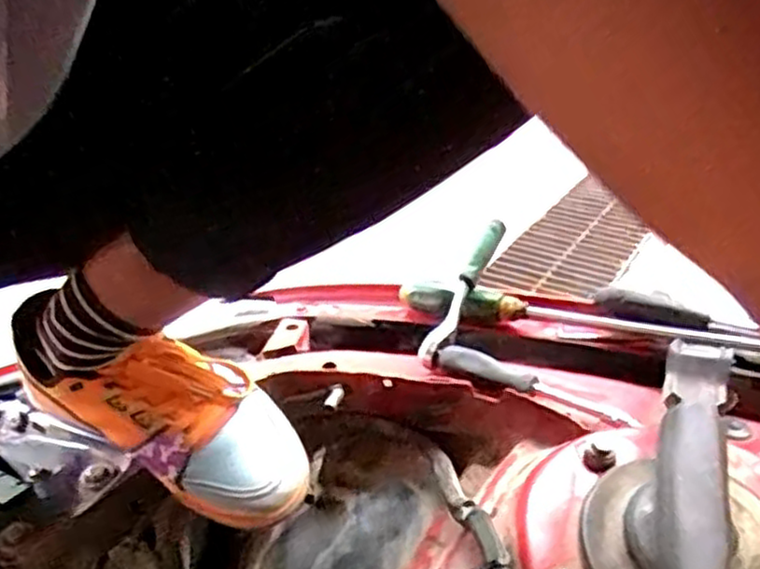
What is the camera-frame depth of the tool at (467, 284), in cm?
63.7
